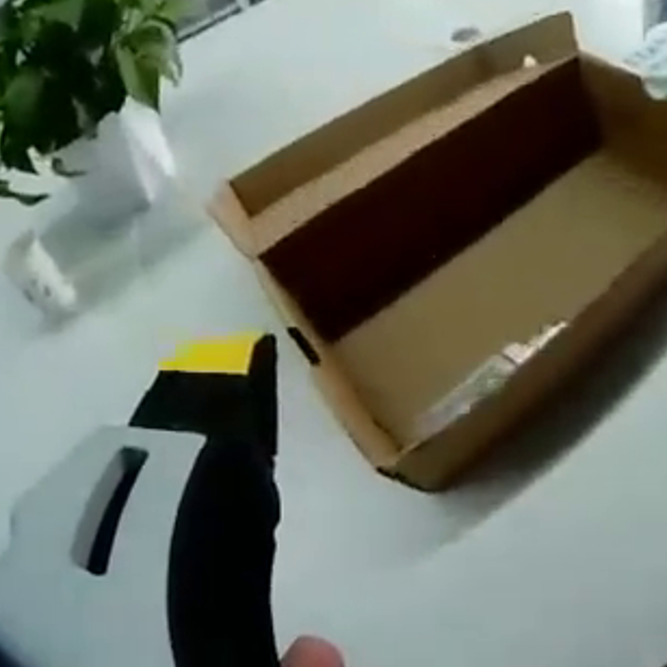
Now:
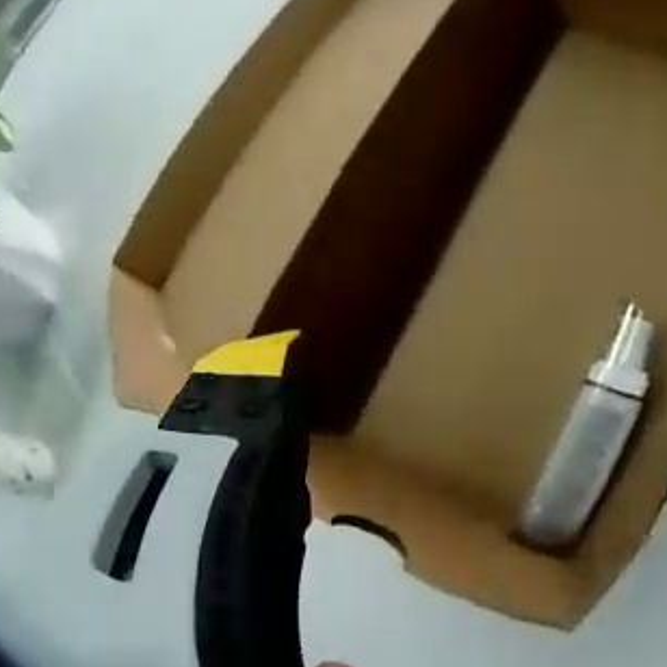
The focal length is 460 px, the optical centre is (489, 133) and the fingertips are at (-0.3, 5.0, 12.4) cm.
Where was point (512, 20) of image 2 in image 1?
[550, 125]
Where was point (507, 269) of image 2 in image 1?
[485, 275]
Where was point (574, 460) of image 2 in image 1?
[460, 392]
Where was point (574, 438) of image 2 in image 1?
[470, 384]
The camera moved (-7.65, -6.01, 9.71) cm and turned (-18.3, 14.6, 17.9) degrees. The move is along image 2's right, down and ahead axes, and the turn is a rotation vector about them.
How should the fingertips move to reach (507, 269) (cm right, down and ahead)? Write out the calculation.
Same point in image 1: (485, 275)
Lens distortion: small
Corrected for the turn = (485, 275) rotated by (18.3, -14.6, -17.9) degrees = (390, 140)
Disparity in y = 140 − 269 = -129 px
Pixels from centre = 140 − 133 = 7 px
Depth = (focal length × move down − pixels from centre × move ahead) / disparity = (460 × (-6.01) − 7 × 9.71) / (-129) = (-2764.6 − 67.97) / (-129) = -2832.57 / (-129) = 22.0 cm
Right of the camera ≈ 0.9 cm
Down from the camera ≈ 6.7 cm
Offset = (right, down, depth) − fingertips = (0.9, 6.7, 22.0) − (-0.3, 5.0, 12.4) = (1.2, 1.7, 9.6) cm
Between the fingers? no
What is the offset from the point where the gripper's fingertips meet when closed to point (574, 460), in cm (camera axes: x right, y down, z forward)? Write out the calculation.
Same point in image 1: (460, 392)
Lens distortion: too large to triangulate
Depth by eye ≈ 15.4 cm
Right of the camera ≈ 3.6 cm
Down from the camera ≈ 13.7 cm
Offset = (right, down, depth) − fingertips = (3.6, 13.7, 15.4) − (-0.3, 5.0, 12.4) = (3.9, 8.7, 3.0) cm
Between the fingers? no
